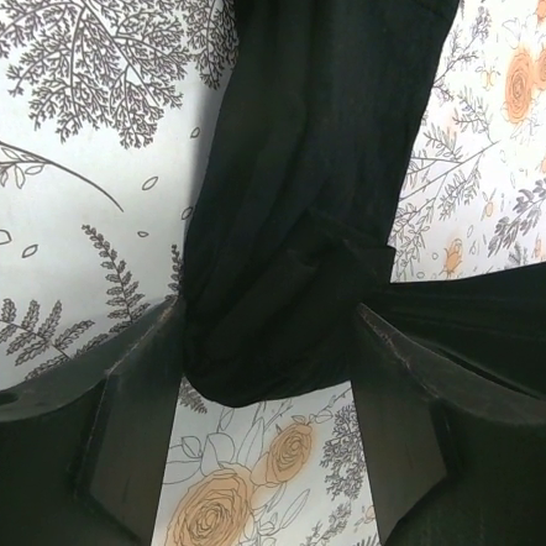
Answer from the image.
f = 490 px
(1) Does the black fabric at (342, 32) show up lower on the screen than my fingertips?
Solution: No.
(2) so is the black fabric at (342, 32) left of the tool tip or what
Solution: no
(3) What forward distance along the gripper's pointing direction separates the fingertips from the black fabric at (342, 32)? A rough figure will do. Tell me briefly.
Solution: Looks like 71 millimeters.
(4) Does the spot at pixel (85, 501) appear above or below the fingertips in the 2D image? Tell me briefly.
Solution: In the 2D image, the spot at pixel (85, 501) is below the fingertips.
